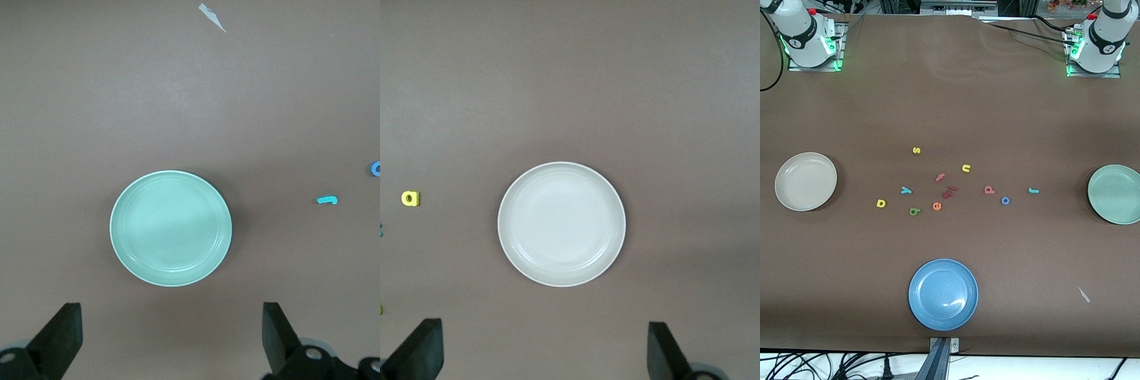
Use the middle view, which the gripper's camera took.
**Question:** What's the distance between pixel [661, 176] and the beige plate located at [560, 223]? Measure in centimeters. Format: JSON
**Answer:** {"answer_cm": 17.7}

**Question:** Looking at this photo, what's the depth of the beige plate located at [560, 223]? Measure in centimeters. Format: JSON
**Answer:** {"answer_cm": 56.2}

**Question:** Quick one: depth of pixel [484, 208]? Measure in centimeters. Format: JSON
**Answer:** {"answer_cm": 56.9}

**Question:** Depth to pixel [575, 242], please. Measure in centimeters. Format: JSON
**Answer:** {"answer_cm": 56.6}

